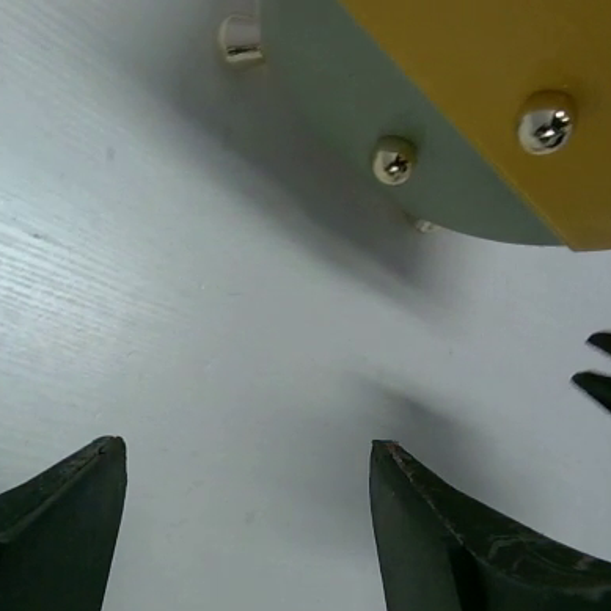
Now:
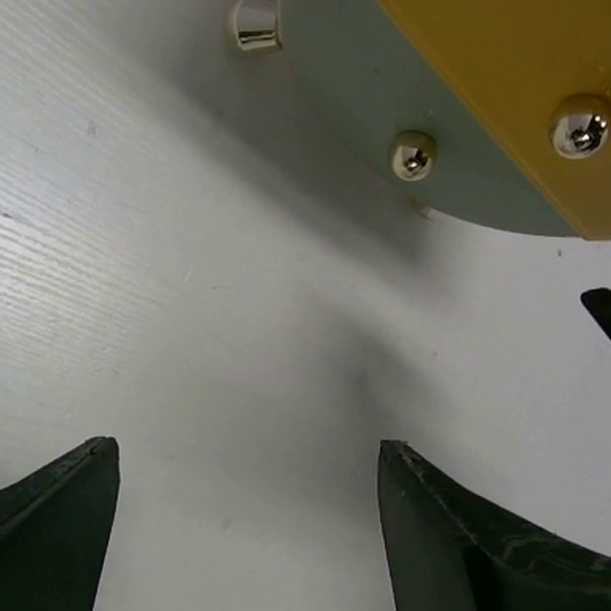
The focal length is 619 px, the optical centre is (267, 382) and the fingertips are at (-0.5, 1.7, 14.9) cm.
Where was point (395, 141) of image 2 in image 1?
[376, 147]
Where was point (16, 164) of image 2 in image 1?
[45, 190]
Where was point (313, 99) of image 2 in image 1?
[303, 111]
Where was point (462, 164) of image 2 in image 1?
[439, 166]
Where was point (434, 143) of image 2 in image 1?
[414, 149]
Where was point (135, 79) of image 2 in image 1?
[144, 104]
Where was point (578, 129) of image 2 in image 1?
[543, 125]
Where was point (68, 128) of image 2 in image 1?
[90, 155]
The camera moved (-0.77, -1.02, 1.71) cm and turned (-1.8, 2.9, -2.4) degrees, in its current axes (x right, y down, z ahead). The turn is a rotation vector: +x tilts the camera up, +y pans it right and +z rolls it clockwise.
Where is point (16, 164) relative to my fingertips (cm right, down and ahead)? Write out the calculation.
In image 1: (45, 190)
Lens distortion: small
Corrected for the turn = (45, 190) rotated by (1.8, -2.9, 2.4) degrees = (15, 154)
Shift in y = 154 − 164 = -10 px
Pixels from centre = 154 − 382 = -228 px
Depth = (focal length × move down − pixels from centre × move ahead) / shift = (619 × (-1.02) − (-228) × 1.71) / (-10) = (-631.38 − (-389.88)) / (-10) = -241.5 / (-10) = 24.1 cm
Right of the camera ≈ -9.9 cm
Down from the camera ≈ -8.6 cm
From the fingertips = (right, down, depth) − fingertips = (-9.9, -8.6, 24.1) − (-0.5, 1.7, 14.9) = (-9.4, -10.3, 9.2) cm
Would closing now pinch that exact spot? no
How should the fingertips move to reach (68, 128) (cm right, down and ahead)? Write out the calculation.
In image 1: (90, 155)
Lens distortion: small
Corrected for the turn = (90, 155) rotated by (1.8, -2.9, 2.4) degrees = (64, 121)
Shift in y = 121 − 128 = -7 px, too small to triangulate
Estimated depth ≈ 24.6 cm
Right of the camera = (x − centre x) × depth / focal length = (68 − 267) × 24.6 / 619 = -7.9 cm
Down from the camera = (y − centre y) × depth / focal length = (128 − 382) × 24.6 / 619 = -10.1 cm
From the fingertips = (right, down, depth) − fingertips = (-7.9, -10.1, 24.6) − (-0.5, 1.7, 14.9) = (-7.4, -11.8, 9.7) cm
Would closing now pinch that exact spot? no
